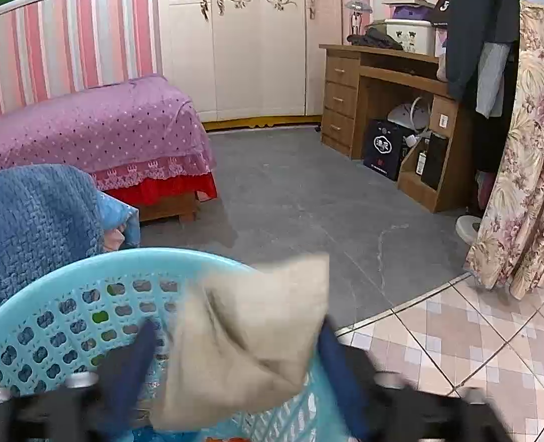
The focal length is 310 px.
<question>depth of pixel x=13, y=85</question>
<answer>Approx. 1.93 m.</answer>
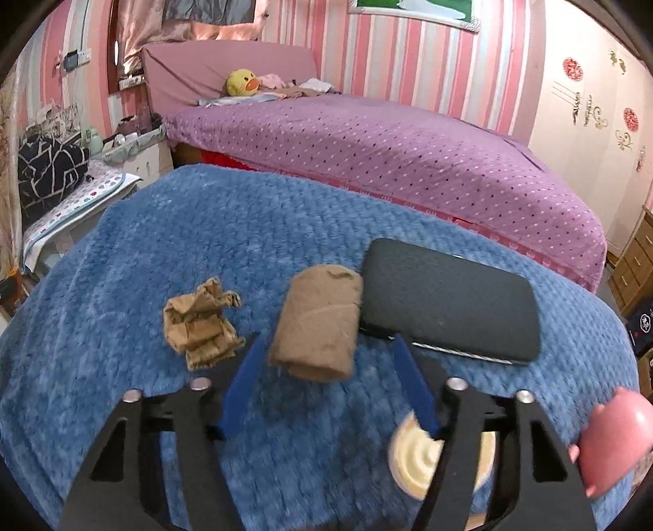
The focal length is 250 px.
<question>depth of pixel x=444, y=246</question>
<answer>Approx. 0.21 m.</answer>
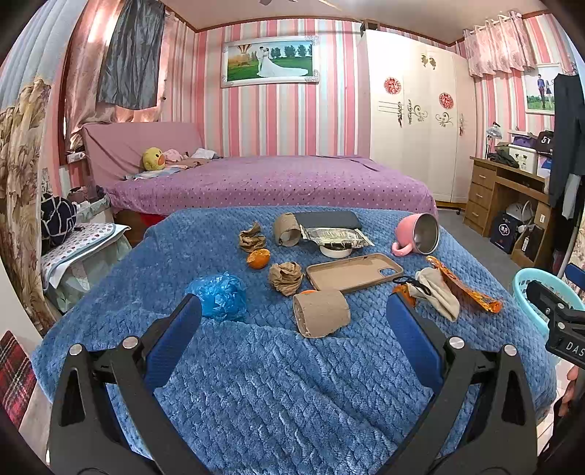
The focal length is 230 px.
<question>depth of pixel x=228, y=385</question>
<answer>Approx. 0.17 m.</answer>
